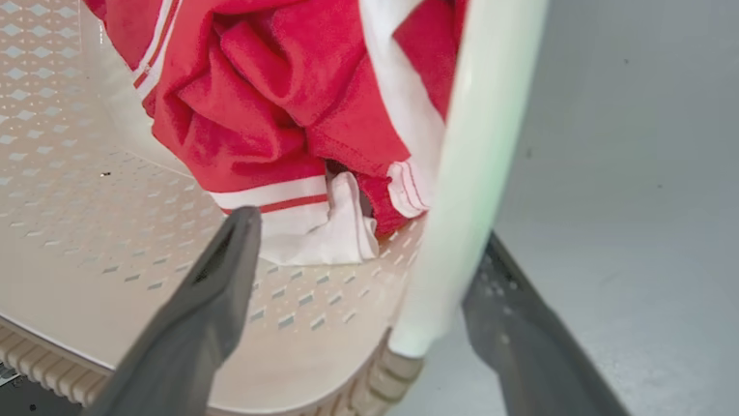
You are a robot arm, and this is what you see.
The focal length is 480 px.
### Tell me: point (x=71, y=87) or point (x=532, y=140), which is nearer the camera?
point (x=532, y=140)

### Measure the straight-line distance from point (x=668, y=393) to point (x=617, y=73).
15.5cm

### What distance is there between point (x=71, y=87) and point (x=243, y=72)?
17.8cm

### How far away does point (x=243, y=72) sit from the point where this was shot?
21.6cm

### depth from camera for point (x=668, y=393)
23.5cm

